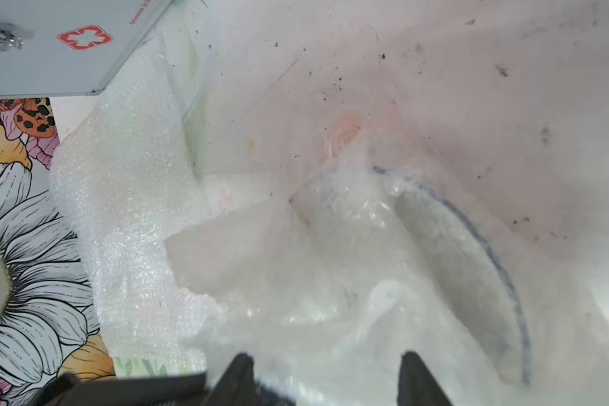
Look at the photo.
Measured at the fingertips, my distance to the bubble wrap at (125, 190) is 0.387 m.
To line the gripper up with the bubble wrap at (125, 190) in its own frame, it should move 0.233 m to the left and 0.120 m down.
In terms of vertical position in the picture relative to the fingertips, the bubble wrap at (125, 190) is further up.
